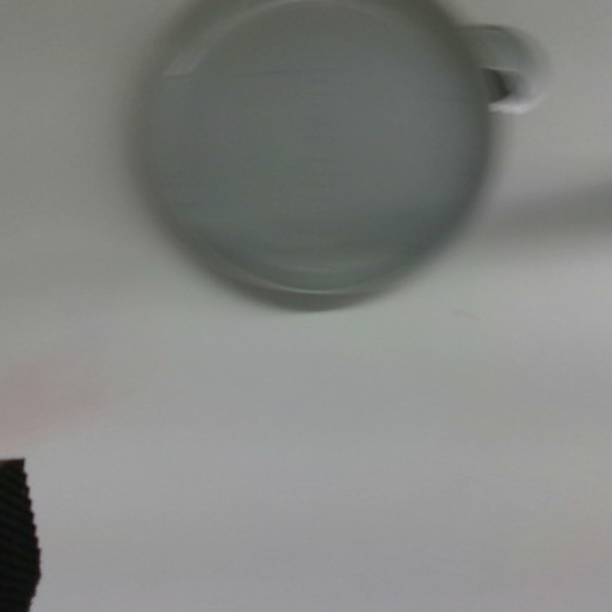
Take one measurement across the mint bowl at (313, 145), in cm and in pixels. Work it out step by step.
Real size ≈ 19.0 cm
Edges: (130, 155), (488, 155)
Size in pixels = 488 − 130 = 358 px
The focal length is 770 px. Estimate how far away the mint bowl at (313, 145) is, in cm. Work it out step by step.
Depth = focal length × real size ÷ size in pixels = 770 × 19.0 ÷ 358 = 40.9 cm
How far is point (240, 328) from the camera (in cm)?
37.7
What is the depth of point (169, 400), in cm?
36.2
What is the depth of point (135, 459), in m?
0.35
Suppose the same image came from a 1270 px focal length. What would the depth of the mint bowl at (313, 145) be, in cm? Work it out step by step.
Depth = focal length × real size ÷ size in pixels = 1270 × 19.0 ÷ 358 = 67.4 cm
